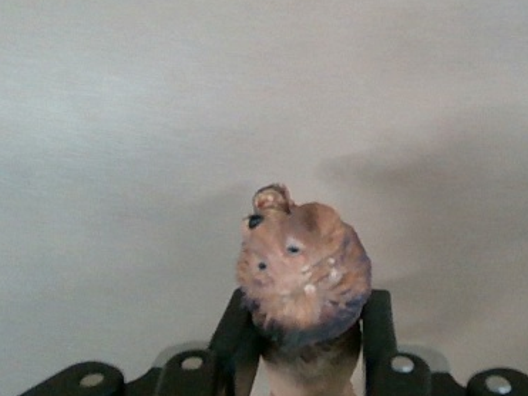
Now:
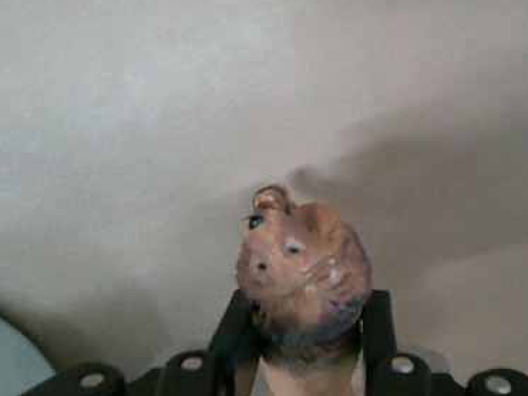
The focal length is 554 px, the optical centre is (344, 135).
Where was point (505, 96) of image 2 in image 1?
[52, 179]
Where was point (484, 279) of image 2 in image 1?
[42, 329]
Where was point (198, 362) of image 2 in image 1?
on the gripper
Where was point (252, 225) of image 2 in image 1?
moved
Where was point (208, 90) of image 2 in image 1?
out of view
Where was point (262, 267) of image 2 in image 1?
moved
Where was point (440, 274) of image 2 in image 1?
[6, 321]
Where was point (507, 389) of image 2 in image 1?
on the gripper
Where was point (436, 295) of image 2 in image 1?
[3, 340]
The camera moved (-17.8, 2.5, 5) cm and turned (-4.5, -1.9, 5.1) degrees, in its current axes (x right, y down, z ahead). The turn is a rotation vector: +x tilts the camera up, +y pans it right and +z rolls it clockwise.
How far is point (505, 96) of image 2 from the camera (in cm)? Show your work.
In image 1: (52, 179)
Lens distortion: small
With the camera's turn undone = (52, 179) rotated by (4.5, 1.9, -5.1) degrees = (79, 159)
Parallax in x = 79 - 505 = -426 px
Pixels from centre = 79 - 344 = -265 px
Depth = (focal length * move right - pixels from centre * move ahead) / parallax = (554 * (-17.8) - (-265) * 5) / (-426) = (-9861.2 - (-1325)) / (-426) = -8536.2 / (-426) = 20.0 cm
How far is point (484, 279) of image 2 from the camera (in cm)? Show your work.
In image 1: (42, 329)
Lens distortion: small
With the camera's turn undone = (42, 329) rotated by (4.5, 1.9, -5.1) degrees = (88, 303)
Parallax in x = 88 - 484 = -396 px
Pixels from centre = 88 - 344 = -256 px
Depth = (focal length * move right - pixels from centre * move ahead) / parallax = (554 * (-17.8) - (-256) * 5) / (-396) = (-9861.2 - (-1280)) / (-396) = -8581.2 / (-396) = 21.7 cm
